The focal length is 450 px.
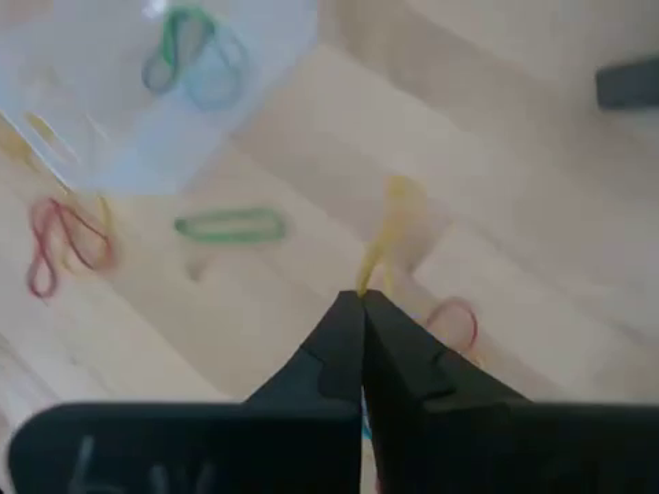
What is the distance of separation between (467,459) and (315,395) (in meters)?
0.021

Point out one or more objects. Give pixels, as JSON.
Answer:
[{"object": "thin yellow rubber band", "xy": [389, 235]}]

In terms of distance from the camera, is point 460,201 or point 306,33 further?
point 306,33

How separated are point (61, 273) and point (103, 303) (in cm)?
4.6

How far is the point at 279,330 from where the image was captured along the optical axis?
29.5 cm

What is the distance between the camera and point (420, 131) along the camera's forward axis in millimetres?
284

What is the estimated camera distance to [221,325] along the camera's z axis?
305 mm

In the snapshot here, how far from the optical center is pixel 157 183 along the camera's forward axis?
32.4 cm

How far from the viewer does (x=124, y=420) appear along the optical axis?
34mm

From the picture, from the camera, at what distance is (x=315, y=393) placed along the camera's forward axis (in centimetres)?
6.1

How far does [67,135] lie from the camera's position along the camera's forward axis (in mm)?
346

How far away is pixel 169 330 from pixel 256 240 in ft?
0.296

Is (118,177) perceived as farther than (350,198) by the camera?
Yes

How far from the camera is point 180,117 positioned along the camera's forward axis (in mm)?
322

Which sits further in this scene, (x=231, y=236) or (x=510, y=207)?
(x=231, y=236)

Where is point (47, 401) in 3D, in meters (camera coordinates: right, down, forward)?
(-0.216, 0.118, 0.332)

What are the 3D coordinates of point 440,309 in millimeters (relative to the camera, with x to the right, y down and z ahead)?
(67, 38, 273)

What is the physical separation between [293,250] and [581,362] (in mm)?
183
